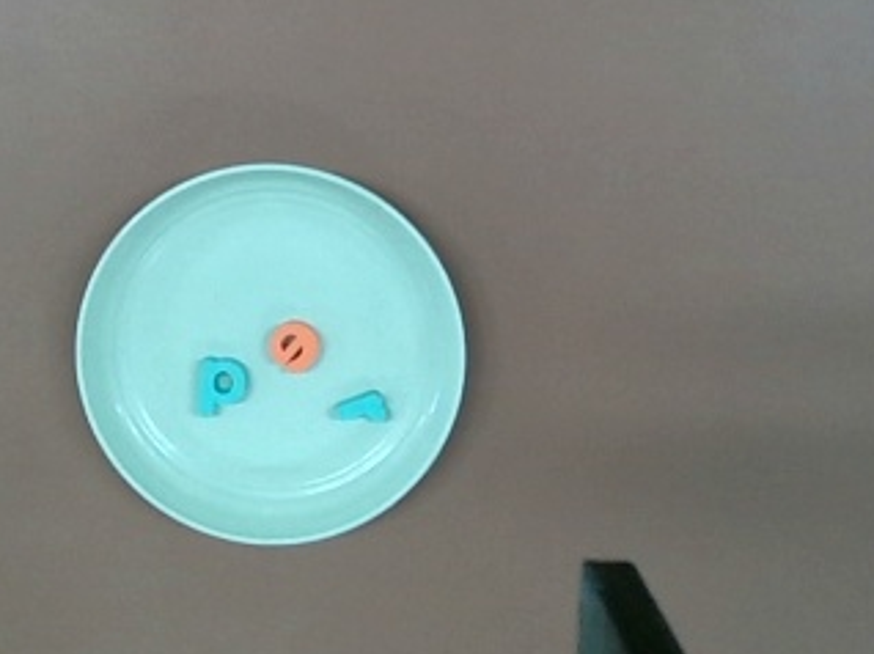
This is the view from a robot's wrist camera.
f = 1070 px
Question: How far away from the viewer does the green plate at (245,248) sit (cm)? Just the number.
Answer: 55.3

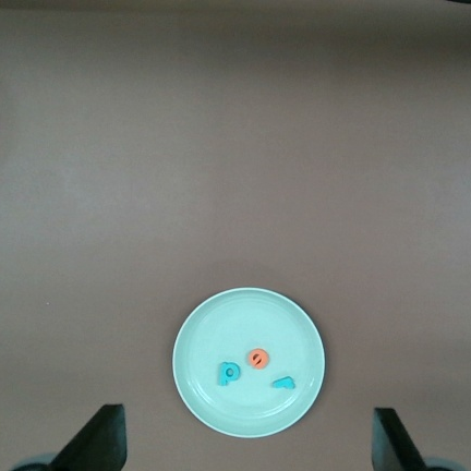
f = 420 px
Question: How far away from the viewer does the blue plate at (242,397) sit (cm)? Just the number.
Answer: 56.9

